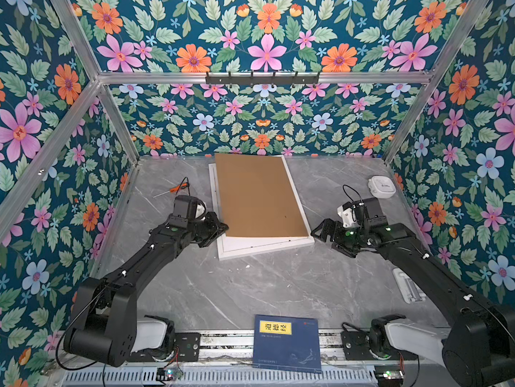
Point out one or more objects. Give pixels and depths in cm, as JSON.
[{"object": "blue booklet", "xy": [290, 344], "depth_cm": 75.0}, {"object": "white round device", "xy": [380, 187], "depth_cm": 107.4}]
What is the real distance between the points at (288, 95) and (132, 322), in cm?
88.2
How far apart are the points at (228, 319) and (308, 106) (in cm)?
82.2
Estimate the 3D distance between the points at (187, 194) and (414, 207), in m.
0.933
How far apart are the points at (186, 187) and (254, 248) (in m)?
0.391
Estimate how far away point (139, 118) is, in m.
1.101
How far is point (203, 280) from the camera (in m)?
0.880
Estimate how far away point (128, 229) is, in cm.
100.3
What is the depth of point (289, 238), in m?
0.934
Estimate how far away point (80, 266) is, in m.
0.893
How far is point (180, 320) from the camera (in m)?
0.803
